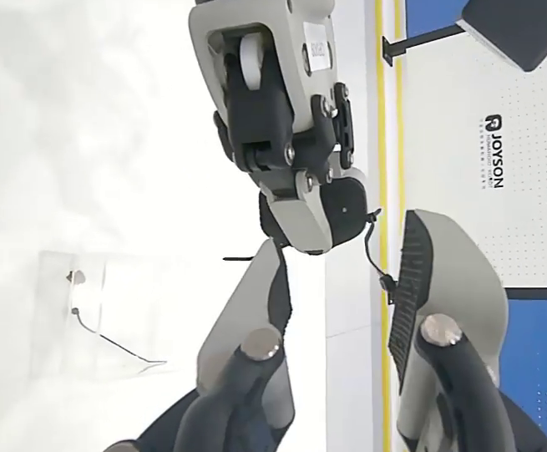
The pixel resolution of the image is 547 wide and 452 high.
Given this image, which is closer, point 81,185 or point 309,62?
point 309,62

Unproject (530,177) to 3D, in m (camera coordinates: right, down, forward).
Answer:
(1.142, -0.197, 1.659)

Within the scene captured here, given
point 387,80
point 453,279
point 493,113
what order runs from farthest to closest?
1. point 387,80
2. point 493,113
3. point 453,279

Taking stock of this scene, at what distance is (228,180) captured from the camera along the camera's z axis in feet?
1.530

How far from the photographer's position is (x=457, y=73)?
189.8 cm

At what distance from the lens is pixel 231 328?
99mm

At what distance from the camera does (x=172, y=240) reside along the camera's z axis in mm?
406

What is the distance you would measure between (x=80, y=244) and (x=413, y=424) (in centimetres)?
31.3

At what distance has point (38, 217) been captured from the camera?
1.051 ft

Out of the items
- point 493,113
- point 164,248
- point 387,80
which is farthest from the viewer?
point 387,80

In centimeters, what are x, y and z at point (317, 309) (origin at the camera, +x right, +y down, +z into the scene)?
(5.8, 12.9, 58.5)

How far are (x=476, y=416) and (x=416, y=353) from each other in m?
0.019

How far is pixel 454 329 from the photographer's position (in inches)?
3.24

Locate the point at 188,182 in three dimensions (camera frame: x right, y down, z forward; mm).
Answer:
(-85, -37, 424)

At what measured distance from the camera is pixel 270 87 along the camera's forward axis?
0.183 meters

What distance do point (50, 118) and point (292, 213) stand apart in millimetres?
218

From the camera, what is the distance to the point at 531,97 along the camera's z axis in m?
1.676

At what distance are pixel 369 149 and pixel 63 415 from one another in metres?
1.917

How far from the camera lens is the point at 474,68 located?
1.844 meters

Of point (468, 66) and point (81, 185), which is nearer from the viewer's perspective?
point (81, 185)

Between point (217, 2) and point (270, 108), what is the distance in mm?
49

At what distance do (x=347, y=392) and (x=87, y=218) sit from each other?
1830 millimetres

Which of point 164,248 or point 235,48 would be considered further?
point 164,248
